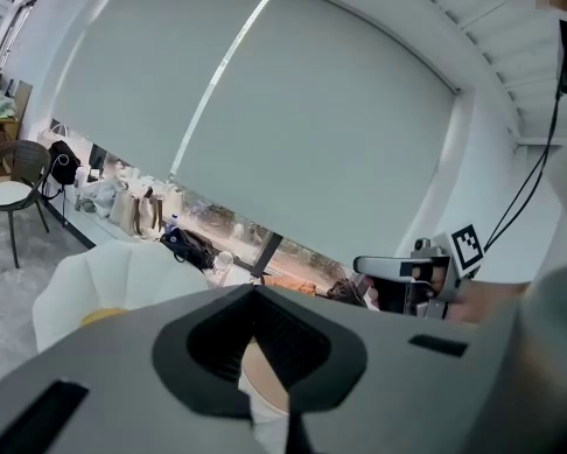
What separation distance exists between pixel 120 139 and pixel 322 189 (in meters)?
1.471

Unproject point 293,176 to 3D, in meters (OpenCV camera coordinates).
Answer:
(0.066, -0.308, 1.064)

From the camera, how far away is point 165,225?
3.377ft

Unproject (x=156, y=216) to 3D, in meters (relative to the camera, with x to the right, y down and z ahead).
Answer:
(-0.849, -0.052, 1.000)

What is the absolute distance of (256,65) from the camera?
0.819 meters

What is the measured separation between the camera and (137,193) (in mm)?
846

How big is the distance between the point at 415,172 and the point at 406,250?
586 millimetres

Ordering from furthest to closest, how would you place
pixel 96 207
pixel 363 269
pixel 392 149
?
pixel 392 149 > pixel 96 207 > pixel 363 269

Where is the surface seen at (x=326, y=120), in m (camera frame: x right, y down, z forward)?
(0.285, -0.649, 0.980)

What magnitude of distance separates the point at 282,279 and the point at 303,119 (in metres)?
1.092

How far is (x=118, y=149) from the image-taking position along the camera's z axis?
2.779 ft

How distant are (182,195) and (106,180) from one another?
25.43 inches

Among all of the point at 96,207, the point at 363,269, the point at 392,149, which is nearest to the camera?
the point at 363,269

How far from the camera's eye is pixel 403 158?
111.4cm

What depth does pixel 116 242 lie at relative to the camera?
63.9cm

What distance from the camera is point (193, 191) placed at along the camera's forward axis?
3.343 ft

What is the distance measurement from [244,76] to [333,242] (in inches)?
48.73

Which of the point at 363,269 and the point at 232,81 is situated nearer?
the point at 363,269

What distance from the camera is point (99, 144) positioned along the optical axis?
0.800 m

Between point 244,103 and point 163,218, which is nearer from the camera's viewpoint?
point 244,103

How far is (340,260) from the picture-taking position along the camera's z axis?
4.211 feet

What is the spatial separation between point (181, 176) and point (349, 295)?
1371 mm

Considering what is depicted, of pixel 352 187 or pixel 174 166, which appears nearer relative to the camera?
pixel 174 166
